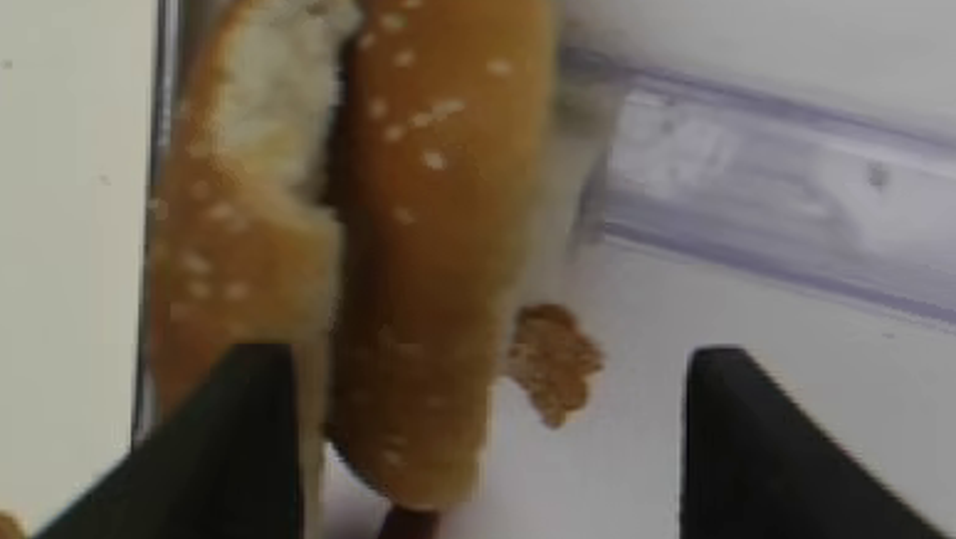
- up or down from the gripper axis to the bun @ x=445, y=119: up
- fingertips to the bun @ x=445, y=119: 3.9 cm
